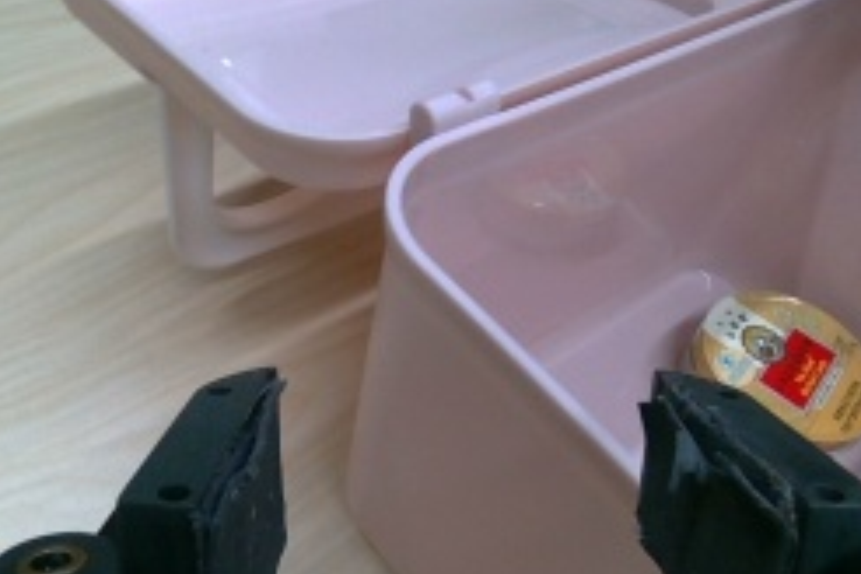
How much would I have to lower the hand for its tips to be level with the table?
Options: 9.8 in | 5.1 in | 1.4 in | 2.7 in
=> 5.1 in
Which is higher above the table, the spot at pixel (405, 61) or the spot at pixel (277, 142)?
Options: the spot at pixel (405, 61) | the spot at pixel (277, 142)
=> the spot at pixel (277, 142)
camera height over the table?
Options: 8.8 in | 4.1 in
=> 8.8 in
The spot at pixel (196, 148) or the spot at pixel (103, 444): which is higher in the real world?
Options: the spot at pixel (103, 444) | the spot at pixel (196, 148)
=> the spot at pixel (196, 148)
